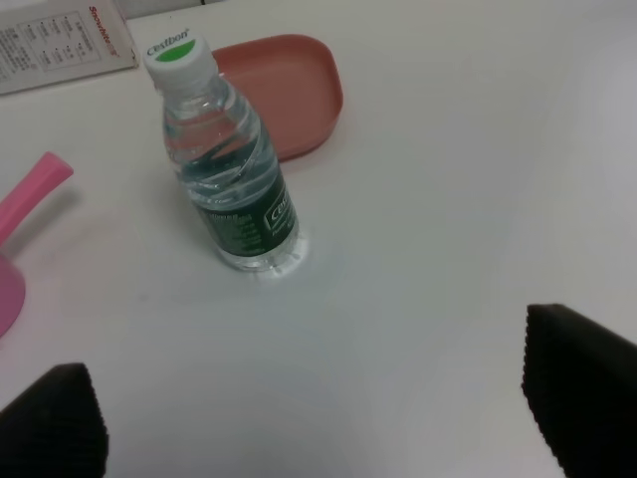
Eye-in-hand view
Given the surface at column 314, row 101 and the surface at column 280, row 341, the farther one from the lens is the surface at column 314, row 101.
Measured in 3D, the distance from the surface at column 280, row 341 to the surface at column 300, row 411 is 4.4 centimetres.
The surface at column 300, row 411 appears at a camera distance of 32.1 centimetres.
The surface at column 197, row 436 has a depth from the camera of 32.1 centimetres.
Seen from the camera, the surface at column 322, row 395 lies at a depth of 32.4 centimetres.
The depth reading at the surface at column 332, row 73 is 47.3 centimetres.
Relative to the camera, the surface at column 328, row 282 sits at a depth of 36.7 centimetres.
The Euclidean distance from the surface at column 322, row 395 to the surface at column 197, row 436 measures 6.9 centimetres.
